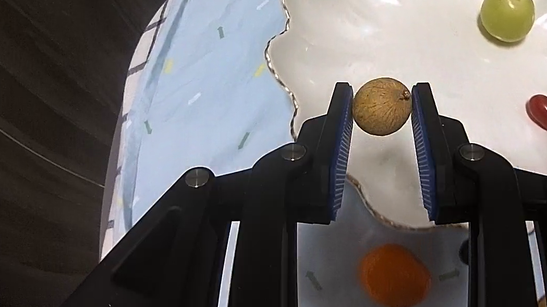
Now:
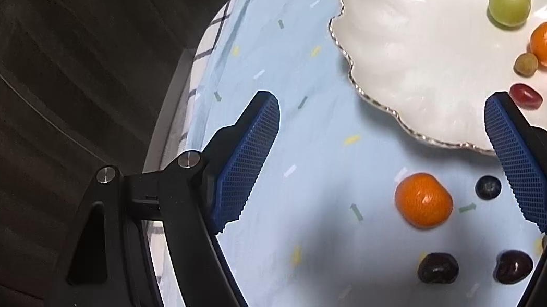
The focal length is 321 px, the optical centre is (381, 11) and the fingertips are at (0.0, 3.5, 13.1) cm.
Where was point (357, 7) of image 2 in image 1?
[309, 15]
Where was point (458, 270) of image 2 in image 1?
out of view
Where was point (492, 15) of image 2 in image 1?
[485, 26]
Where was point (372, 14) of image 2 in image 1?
[330, 23]
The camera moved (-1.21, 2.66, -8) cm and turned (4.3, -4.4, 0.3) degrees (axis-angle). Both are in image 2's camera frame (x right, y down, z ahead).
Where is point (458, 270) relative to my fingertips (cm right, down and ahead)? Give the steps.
Match in image 1: out of view, so can't triangulate
Estimated depth: about 17.3 cm
Right of the camera: about 5.7 cm
Down from the camera: about 19.1 cm
From the fingertips = (right, down, depth) - fingertips = (5.7, 19.1, 17.3) - (0.0, 3.5, 13.1) = (5.7, 15.6, 4.2) cm
Between the fingers? no
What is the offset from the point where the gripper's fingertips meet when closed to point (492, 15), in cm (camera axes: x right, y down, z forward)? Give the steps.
Match in image 1: (485, 26)
Lens distortion: small
With the camera's turn undone = (485, 26) rotated by (-4.3, 4.4, -0.3) degrees = (514, 50)
Shift in y = 50 - 15 = 35 px
Pixels from centre = 50 - 11 = 39 px
Depth = (focal length * move down - pixels from centre * move ahead) / shift = (321 * 2.66 - 39 * (-8)) / 35 = (853.86 - (-312)) / 35 = 1165.86 / 35 = 33.3 cm
Right of the camera: about 12.1 cm
Down from the camera: about 0.5 cm
From the fingertips = (right, down, depth) - fingertips = (12.1, 0.5, 33.3) - (0.0, 3.5, 13.1) = (12.1, -3.0, 20.2) cm
Between the fingers? no
